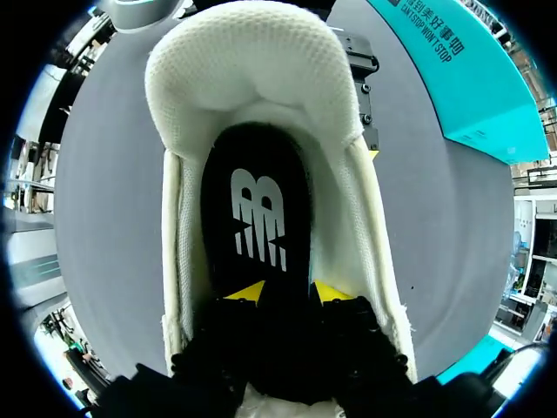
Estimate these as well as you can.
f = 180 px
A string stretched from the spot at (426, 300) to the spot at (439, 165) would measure 14.8 cm.
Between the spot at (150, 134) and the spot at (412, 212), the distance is 25.4 cm.
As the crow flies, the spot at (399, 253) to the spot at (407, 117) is 13.6 cm.
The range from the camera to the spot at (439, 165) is 14.1 cm.
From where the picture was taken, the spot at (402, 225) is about 13.9 cm away.
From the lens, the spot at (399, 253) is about 13.9 cm away.
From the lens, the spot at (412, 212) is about 13.9 cm away.
